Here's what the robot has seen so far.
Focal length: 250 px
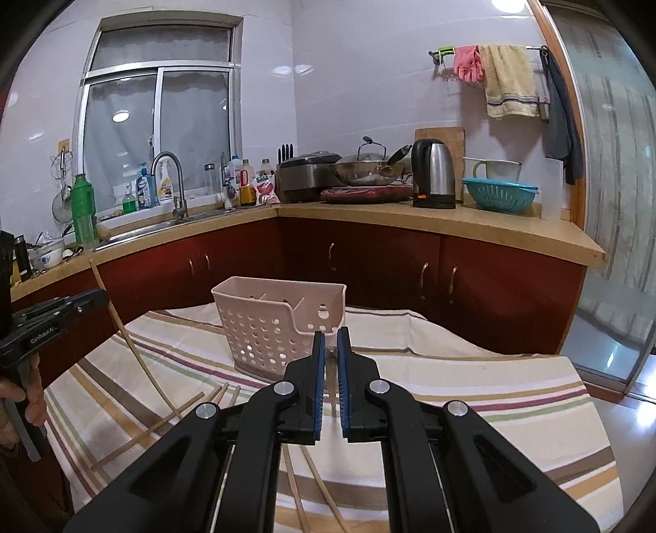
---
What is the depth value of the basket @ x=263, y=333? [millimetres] 318 mm
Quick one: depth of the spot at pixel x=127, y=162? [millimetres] 1018 mm
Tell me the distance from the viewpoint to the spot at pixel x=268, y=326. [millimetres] 309 mm
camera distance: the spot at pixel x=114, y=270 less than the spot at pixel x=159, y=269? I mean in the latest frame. yes
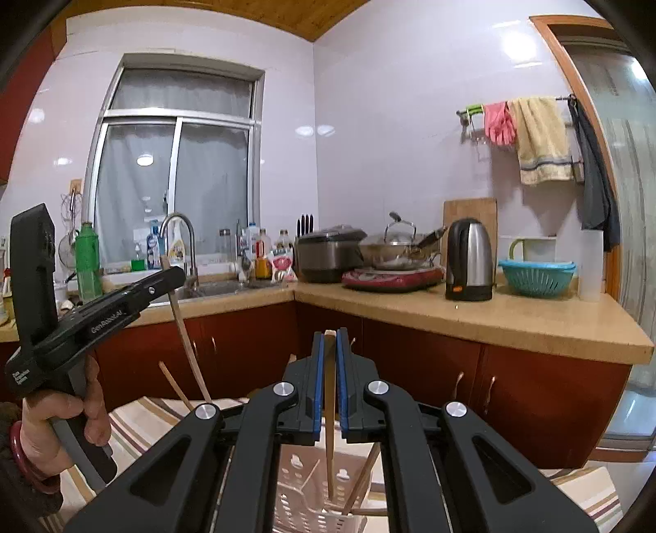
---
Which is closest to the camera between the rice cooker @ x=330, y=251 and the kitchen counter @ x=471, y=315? the kitchen counter
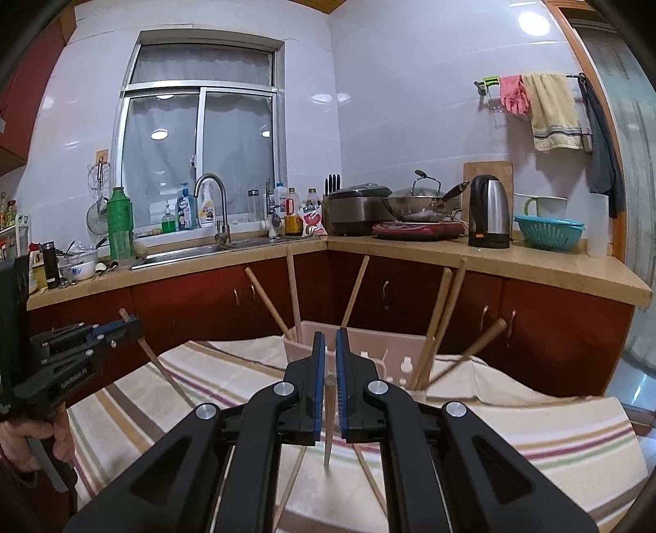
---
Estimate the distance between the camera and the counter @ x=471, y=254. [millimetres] 575 mm
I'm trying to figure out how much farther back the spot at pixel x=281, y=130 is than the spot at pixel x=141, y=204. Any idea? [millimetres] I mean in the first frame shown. 493 mm
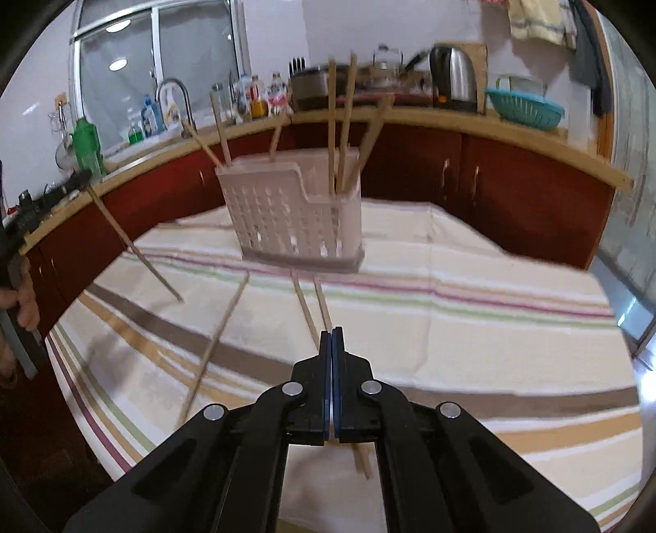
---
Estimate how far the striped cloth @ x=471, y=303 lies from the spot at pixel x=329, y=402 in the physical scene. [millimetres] 243 mm
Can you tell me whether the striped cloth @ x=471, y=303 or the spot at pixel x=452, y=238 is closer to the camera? the striped cloth @ x=471, y=303
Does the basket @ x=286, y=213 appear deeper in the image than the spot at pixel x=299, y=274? no
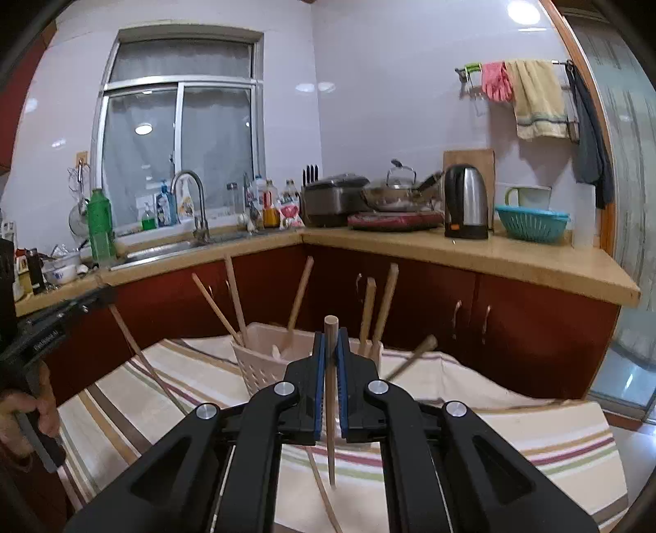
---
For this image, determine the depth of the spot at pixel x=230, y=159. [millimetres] 1436 mm
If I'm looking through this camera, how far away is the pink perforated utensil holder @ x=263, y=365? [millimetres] 275 mm
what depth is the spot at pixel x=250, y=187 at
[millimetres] 1325 mm
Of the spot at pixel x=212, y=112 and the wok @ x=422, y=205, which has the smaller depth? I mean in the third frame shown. the wok @ x=422, y=205
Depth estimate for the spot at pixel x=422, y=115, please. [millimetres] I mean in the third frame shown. 1102 mm
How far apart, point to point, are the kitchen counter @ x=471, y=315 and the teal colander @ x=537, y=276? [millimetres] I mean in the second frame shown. 284 mm
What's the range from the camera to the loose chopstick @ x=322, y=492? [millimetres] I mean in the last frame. 213 mm
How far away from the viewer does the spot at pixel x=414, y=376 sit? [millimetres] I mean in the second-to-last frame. 199 mm
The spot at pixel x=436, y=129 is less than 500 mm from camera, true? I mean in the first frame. no
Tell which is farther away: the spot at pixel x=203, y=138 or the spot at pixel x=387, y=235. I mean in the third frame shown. the spot at pixel x=203, y=138
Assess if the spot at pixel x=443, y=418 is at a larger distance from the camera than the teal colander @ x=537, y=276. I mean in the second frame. no
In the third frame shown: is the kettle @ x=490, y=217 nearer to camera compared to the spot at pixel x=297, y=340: no
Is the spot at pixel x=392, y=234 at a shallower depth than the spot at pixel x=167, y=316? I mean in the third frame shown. no
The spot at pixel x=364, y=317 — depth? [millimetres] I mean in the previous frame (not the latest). 261 mm
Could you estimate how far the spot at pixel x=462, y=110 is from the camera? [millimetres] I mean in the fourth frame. 534 mm
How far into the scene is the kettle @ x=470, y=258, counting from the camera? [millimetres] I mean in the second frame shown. 597 mm
